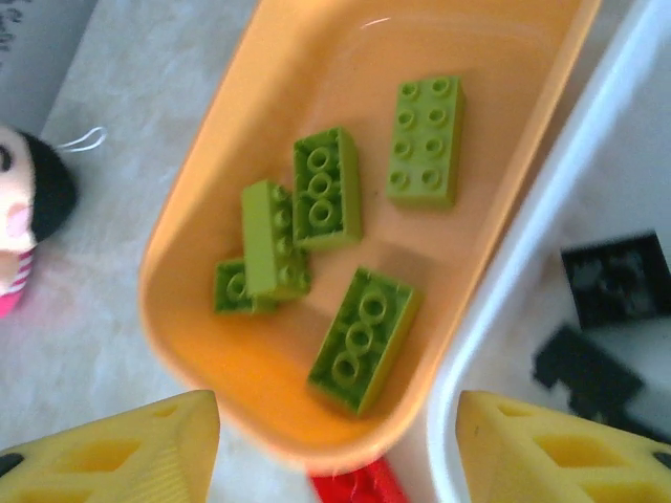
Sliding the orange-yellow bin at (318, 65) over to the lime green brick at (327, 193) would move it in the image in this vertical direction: down.
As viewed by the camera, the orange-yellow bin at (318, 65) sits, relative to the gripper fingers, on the left.
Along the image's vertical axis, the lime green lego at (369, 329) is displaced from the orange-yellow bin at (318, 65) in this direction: down.
